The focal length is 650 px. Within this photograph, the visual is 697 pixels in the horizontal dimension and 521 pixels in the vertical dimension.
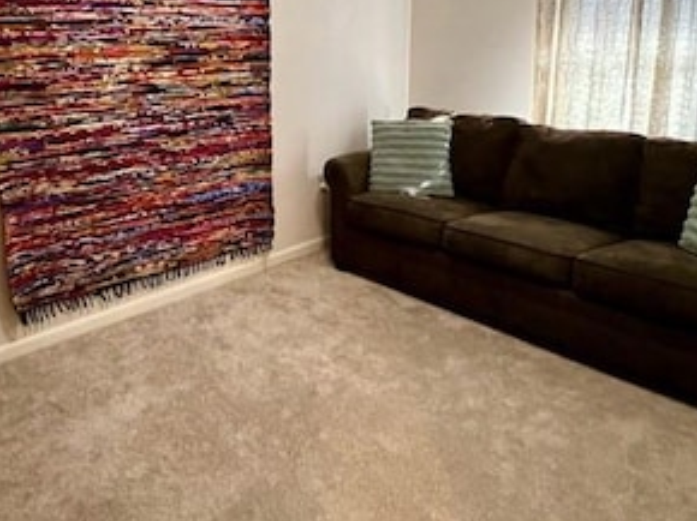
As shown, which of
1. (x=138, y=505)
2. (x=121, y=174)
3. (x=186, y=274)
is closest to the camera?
(x=138, y=505)

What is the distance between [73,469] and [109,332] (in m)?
0.93

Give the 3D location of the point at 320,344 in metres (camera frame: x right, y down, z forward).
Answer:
(-0.15, 0.35, 3.00)

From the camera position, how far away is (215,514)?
2.03m

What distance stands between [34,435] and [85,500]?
0.42 metres

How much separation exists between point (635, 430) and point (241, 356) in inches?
57.0

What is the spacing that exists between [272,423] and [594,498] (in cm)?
101

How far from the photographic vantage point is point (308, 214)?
3.96 metres

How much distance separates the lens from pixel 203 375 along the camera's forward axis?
107 inches

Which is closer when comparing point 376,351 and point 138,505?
point 138,505

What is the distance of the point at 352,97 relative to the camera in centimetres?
399

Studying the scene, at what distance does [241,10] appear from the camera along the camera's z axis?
3.12 metres

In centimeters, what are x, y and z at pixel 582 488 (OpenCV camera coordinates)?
(66, 65, 229)

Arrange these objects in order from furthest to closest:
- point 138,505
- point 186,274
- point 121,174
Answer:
point 186,274 → point 121,174 → point 138,505

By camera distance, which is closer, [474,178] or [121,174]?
[121,174]

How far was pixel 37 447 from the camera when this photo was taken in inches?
87.5

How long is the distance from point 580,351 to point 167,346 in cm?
173

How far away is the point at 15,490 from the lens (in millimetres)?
2033

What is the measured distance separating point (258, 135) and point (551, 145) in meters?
1.48

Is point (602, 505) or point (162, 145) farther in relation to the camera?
point (162, 145)

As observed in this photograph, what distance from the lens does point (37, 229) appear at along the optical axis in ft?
8.57

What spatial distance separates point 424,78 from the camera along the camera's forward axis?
14.0ft

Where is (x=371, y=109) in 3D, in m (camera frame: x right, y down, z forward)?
(0.12, -0.99, 4.16)
